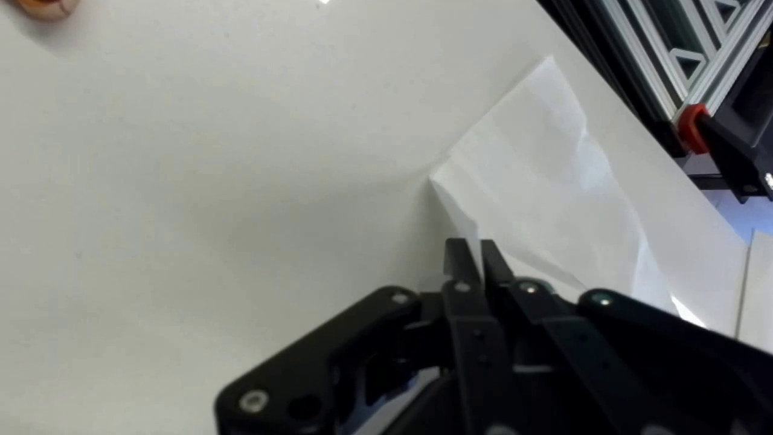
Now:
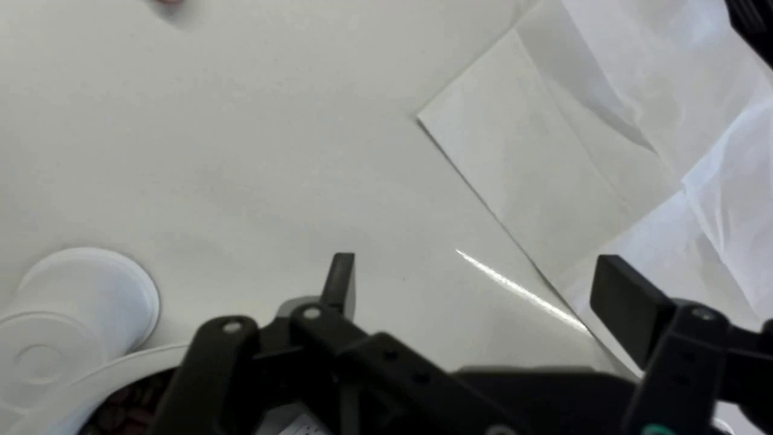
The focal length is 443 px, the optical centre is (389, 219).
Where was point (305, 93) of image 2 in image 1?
[216, 139]
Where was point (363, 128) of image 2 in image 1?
[286, 183]
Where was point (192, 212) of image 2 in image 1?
[45, 286]
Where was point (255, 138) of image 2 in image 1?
[148, 189]
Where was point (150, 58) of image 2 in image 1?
[5, 81]
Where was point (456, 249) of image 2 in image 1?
hidden
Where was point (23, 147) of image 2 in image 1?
out of view
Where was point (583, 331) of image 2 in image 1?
hidden
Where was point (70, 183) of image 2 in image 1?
out of view
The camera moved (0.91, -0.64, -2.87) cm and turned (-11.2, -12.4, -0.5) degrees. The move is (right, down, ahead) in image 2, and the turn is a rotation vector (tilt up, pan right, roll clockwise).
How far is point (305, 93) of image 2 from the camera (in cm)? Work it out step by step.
In image 1: (216, 139)
Lens distortion: small
With the camera's turn undone = (216, 139) rotated by (11.2, 12.4, 0.5) degrees = (314, 51)
Disparity in y = 51 − 93 = -42 px
Pixels from centre = 51 − 219 = -168 px
Depth = (focal length × move down − pixels from centre × move ahead) / disparity = (443 × (-0.64) − (-168) × (-2.87)) / (-42) = (-283.52 − 482.16) / (-42) = -765.68 / (-42) = 18.2 cm
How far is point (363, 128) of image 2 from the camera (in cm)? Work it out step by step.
In image 1: (286, 183)
Lens distortion: small
With the camera's turn undone = (286, 183) rotated by (11.2, 12.4, 0.5) degrees = (383, 95)
Disparity in y = 95 − 128 = -33 px
Pixels from centre = 95 − 219 = -124 px
Depth = (focal length × move down − pixels from centre × move ahead) / disparity = (443 × (-0.64) − (-124) × (-2.87)) / (-33) = (-283.52 − 355.88) / (-33) = -639.4 / (-33) = 19.4 cm
